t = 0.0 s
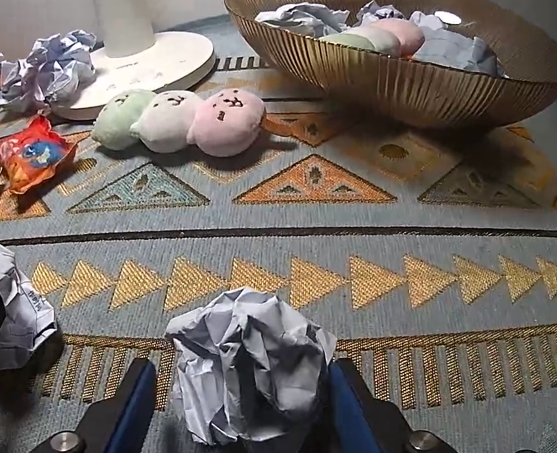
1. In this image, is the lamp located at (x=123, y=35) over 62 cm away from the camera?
nope
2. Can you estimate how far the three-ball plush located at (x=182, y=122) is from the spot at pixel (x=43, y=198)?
10.2 cm
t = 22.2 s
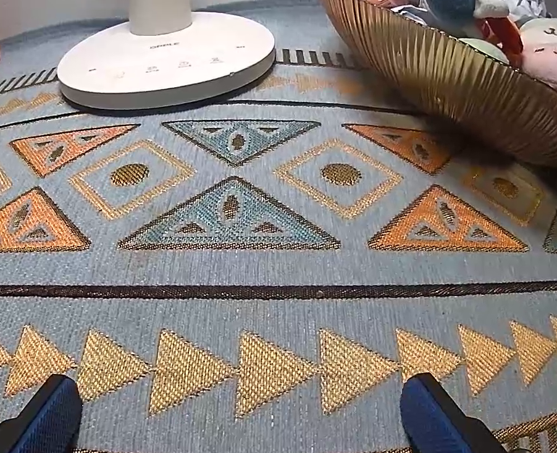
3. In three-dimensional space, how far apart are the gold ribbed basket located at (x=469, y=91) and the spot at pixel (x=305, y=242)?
10.2 cm
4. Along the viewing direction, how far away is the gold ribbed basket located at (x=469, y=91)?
14.8 cm
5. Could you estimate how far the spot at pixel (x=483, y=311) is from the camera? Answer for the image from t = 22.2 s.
13.3 cm
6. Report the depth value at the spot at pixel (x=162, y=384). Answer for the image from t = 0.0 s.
13.2 cm
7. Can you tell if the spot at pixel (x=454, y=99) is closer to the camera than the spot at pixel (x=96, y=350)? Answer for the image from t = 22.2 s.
nope
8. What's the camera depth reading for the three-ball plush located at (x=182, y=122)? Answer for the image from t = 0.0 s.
21.2 cm
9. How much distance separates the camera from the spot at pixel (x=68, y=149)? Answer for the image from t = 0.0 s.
22.1 cm
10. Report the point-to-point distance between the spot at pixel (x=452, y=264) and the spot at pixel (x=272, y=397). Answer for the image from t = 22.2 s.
9.3 cm
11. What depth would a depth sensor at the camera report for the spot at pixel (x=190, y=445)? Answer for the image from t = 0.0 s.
11.7 cm
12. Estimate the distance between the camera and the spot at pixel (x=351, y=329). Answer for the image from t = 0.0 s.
14.9 cm
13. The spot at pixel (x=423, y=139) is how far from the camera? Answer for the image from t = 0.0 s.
23.7 cm
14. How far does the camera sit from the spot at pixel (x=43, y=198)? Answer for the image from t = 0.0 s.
21.0 cm
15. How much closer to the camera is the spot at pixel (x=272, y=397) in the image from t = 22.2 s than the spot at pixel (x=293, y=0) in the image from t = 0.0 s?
21.7 cm
